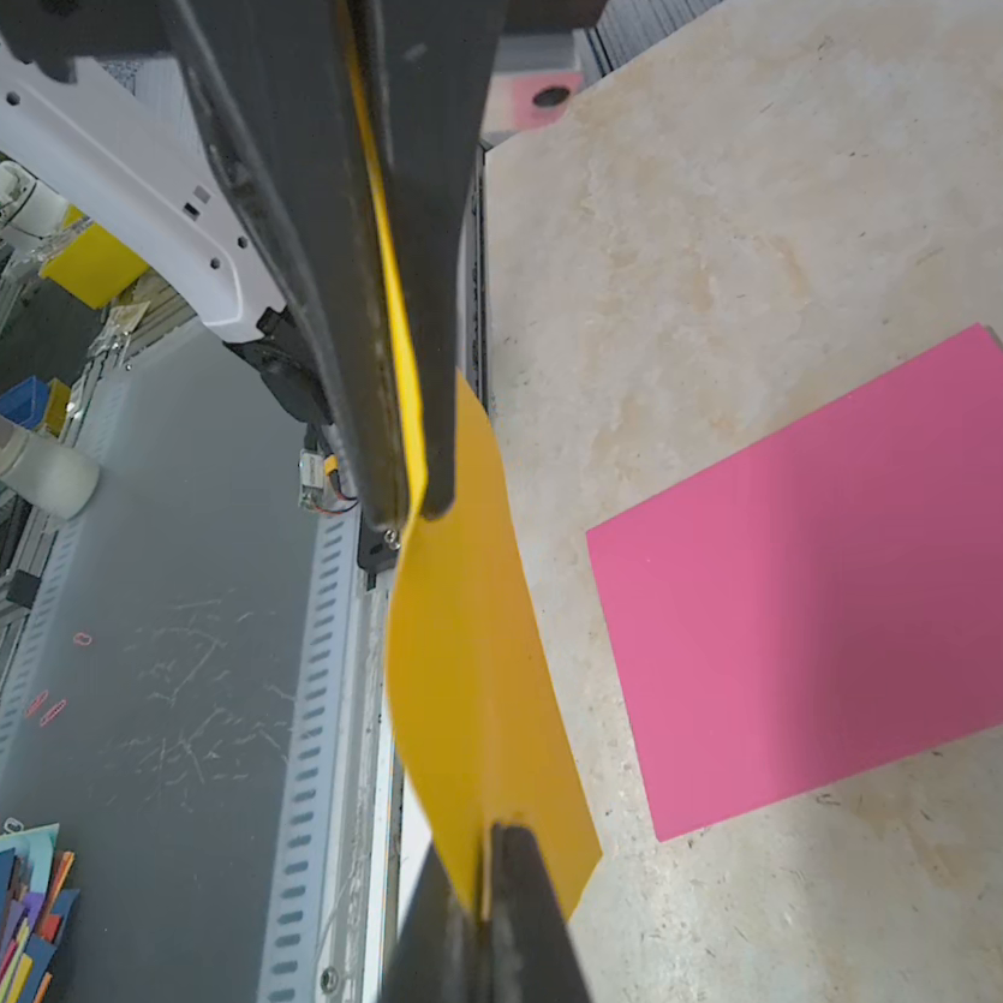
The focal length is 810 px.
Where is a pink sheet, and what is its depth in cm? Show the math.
Position in the image: (897, 578)
Opposite edges: (817, 410), (940, 744)
Apparent size = sqrt((940 - 817)^2 + (744 - 410)^2) = 356 px
Real size: about 14.1 cm
Depth = focal length * real size / apparent size = 810 * 14.1 / 356 = 32.1 cm
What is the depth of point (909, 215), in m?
0.412
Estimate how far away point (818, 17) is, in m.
0.528
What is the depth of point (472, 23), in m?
0.104
